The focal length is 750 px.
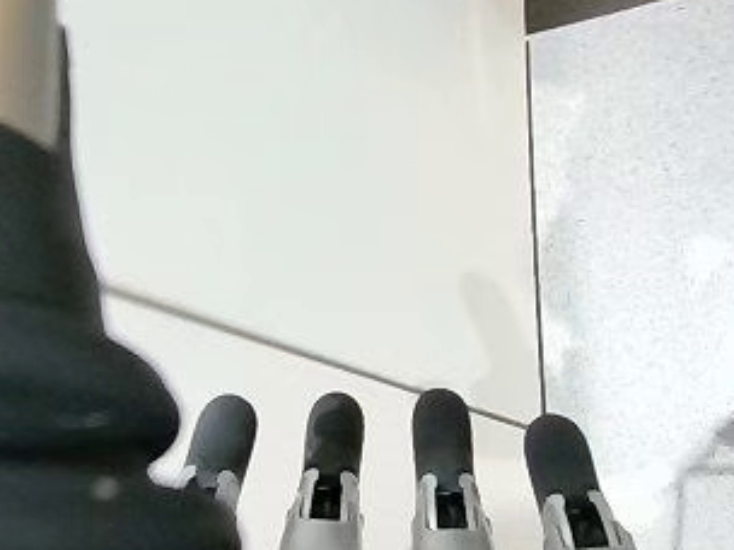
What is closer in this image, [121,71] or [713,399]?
[121,71]

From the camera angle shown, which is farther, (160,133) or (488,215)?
(488,215)

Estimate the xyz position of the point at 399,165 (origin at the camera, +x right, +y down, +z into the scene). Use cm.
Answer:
(1.5, -5.0, 34.7)

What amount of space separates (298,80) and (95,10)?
0.09 m

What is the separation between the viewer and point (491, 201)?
45.5cm

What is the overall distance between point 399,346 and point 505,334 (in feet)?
0.47

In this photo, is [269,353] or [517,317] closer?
[269,353]

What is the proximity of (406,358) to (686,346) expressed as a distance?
28.5cm

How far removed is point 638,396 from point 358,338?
1.011 feet

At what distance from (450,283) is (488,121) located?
0.14m

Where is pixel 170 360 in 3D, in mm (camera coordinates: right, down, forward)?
(-53, 23, 202)

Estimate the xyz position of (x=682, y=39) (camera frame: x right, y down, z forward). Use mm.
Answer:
(247, -184, 597)

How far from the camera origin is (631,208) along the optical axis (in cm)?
56.8

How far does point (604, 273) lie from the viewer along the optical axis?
560 mm

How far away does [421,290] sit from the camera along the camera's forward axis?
35.1 centimetres

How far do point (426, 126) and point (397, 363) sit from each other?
130mm

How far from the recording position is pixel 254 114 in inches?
9.88

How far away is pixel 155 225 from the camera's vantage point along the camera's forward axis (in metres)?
0.20

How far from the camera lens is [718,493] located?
49.3cm

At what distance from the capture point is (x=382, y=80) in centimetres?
34.3

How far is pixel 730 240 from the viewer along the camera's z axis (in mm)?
538
